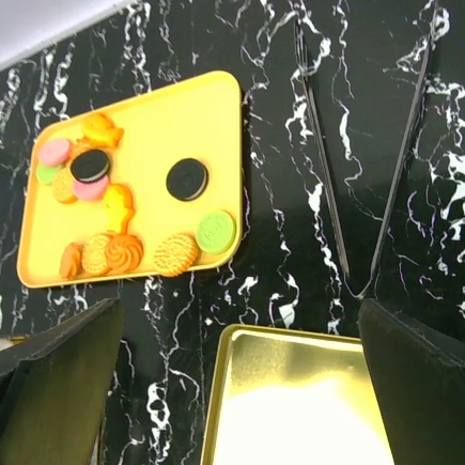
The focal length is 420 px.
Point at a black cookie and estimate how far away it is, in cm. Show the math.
Location: (188, 176)
Opposite edges: (177, 199), (196, 161)
Apparent size = √((196 − 177)² + (199 − 161)²) = 42 px
Physical size ≈ 4.5 cm
Depth = focal length × physical size / apparent size = 420 × 4.5 / 42 = 45.0 cm
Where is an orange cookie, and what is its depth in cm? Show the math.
Location: (176, 253)
Opposite edges: (158, 271), (192, 237)
Apparent size = √((192 − 158)² + (271 − 237)²) = 48 px
Physical size ≈ 4.7 cm
Depth = focal length × physical size / apparent size = 420 × 4.7 / 48 = 41.1 cm
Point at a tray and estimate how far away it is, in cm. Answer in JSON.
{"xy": [190, 118], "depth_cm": 47.2}
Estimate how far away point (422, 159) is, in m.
0.357
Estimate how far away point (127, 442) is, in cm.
41.3
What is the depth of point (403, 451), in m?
0.111
